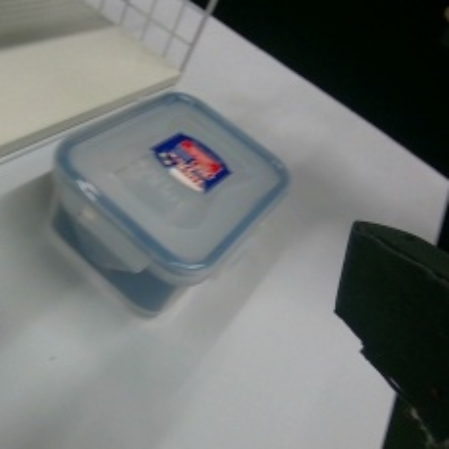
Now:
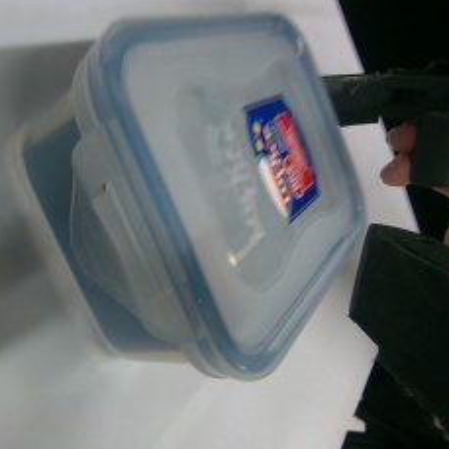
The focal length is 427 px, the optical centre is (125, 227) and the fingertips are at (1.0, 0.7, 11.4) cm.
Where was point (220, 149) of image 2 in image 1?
[139, 172]
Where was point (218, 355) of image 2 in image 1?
[172, 267]
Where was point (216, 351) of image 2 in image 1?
[168, 264]
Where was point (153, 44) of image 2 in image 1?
[84, 141]
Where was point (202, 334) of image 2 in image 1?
[155, 257]
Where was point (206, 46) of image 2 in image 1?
[118, 129]
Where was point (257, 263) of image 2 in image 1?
[184, 217]
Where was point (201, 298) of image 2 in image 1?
[148, 241]
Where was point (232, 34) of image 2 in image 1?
[135, 117]
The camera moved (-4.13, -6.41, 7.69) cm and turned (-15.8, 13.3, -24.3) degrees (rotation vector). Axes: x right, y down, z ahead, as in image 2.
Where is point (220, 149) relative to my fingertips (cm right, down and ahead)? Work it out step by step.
In image 1: (139, 172)
Lens distortion: small
Without the rotation = (139, 172) rotated by (15.8, -13.3, 24.3) degrees = (89, 36)
Parallax in x = 89 − 220 = -131 px
Pixels from centre = 89 − 125 = -36 px
Depth = (focal length × move right − pixels from centre × move ahead) ÷ parallax = (427 × (-4.13) − (-36) × 7.69) ÷ (-131) = (-1763.51 − (-276.84)) ÷ (-131) = -1486.67 ÷ (-131) = 11.3 cm
Right of the camera = (x − centre x) × depth ÷ focal length = (220 − 125) × 11.3 ÷ 427 = 2.5 cm
Down from the camera = (y − centre y) × depth ÷ focal length = (149 − 227) × 11.3 ÷ 427 = -2.1 cm
From the fingertips = (right, down, depth) − fingertips = (2.5, -2.1, 11.3) − (1.0, 0.7, 11.4) = (1.5, -2.8, -0.1) cm
Between the fingers? no
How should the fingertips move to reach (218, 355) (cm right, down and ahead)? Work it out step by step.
In image 1: (172, 267)
Lens distortion: small
Without the rotation = (172, 267) rotated by (15.8, -13.3, 24.3) degrees = (79, 146)
Parallax in y = 146 − 355 = -209 px
Pixels from centre = 146 − 227 = -81 px
Depth = (focal length × move down − pixels from centre × move ahead) ÷ parallax = (427 × (-6.41) − (-81) × 7.69) ÷ (-209) = (-2737.07 − (-622.89)) ÷ (-209) = -2114.18 ÷ (-209) = 10.1 cm
Right of the camera = (x − centre x) × depth ÷ focal length = (218 − 125) × 10.1 ÷ 427 = 2.2 cm
Down from the camera = (y − centre y) × depth ÷ focal length = (355 − 227) × 10.1 ÷ 427 = 3.0 cm
From the fingertips = (right, down, depth) − fingertips = (2.2, 3.0, 10.1) − (1.0, 0.7, 11.4) = (1.2, 2.3, -1.3) cm
Between the fingers? no
